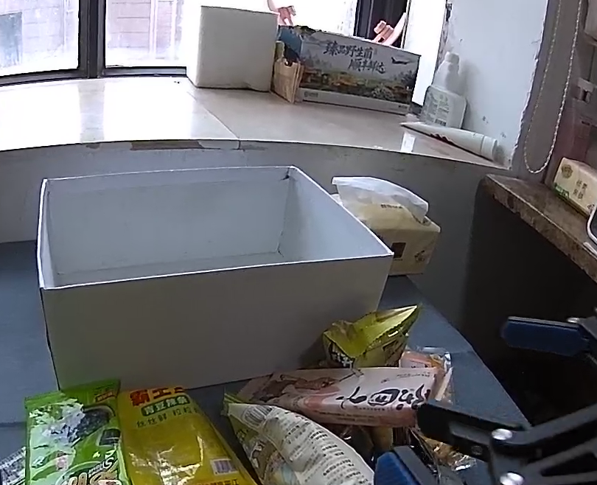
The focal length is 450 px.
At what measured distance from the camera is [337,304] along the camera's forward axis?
400 mm

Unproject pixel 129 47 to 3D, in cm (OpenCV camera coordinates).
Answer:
(-37.8, -49.0, 97.8)

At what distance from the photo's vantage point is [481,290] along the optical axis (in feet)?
3.203

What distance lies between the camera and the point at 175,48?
1.031 m

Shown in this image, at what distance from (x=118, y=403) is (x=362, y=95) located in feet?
2.815

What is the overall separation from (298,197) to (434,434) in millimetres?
379

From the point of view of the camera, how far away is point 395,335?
369 millimetres

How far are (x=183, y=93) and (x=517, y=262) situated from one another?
2.655 ft

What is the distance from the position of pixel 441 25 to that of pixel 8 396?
1081mm

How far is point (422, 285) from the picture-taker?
87.9 cm

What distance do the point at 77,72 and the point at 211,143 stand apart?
0.592m

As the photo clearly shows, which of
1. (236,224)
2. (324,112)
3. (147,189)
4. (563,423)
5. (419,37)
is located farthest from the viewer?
(419,37)

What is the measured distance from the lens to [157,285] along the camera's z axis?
0.299 m

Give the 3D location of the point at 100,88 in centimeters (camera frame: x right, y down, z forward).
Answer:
(-37.2, -32.1, 80.7)

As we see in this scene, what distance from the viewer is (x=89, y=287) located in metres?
0.275

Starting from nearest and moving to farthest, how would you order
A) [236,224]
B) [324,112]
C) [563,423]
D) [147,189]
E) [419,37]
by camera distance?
[563,423] → [147,189] → [236,224] → [324,112] → [419,37]

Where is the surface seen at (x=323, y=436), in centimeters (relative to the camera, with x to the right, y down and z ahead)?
(2.0, 12.3, 27.3)

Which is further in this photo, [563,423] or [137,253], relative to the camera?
[137,253]

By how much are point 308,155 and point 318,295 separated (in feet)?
1.007

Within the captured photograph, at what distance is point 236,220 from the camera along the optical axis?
0.542 m

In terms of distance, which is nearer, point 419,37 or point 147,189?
point 147,189

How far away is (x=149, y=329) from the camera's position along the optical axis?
0.315 m

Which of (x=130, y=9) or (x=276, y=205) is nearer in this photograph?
(x=276, y=205)
